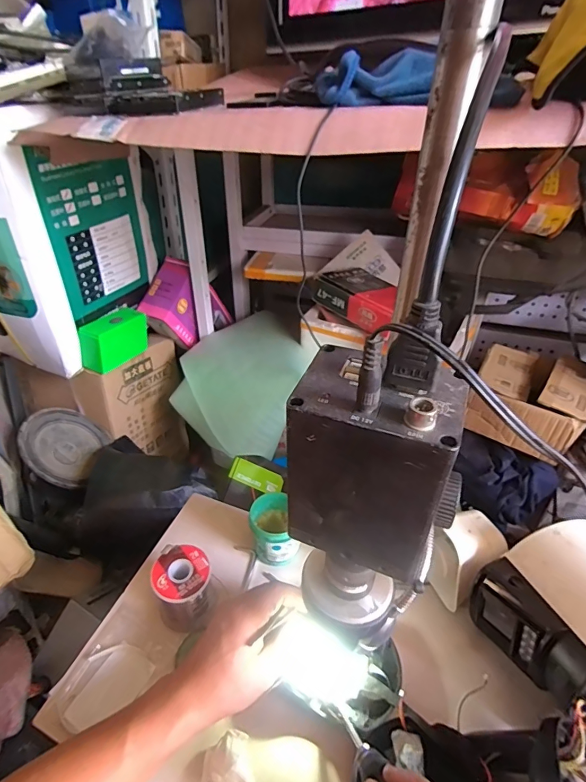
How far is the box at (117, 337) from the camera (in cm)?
97.8
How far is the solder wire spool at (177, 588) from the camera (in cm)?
46.5
